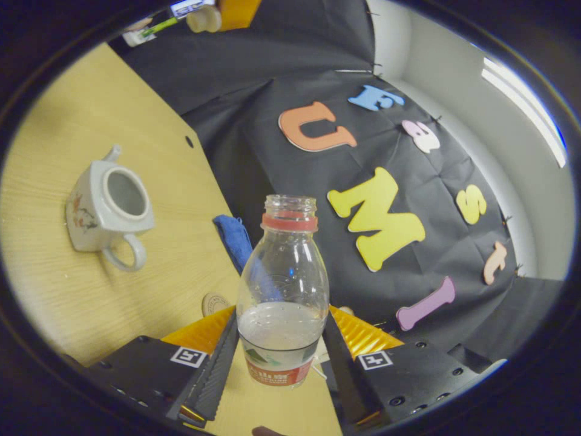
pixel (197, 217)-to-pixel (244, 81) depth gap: 38.1 cm.
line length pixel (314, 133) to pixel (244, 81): 53.4 cm.
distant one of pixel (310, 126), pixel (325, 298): Pixel (310, 126).
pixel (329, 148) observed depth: 78.7 cm.
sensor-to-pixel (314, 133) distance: 80.8 cm.
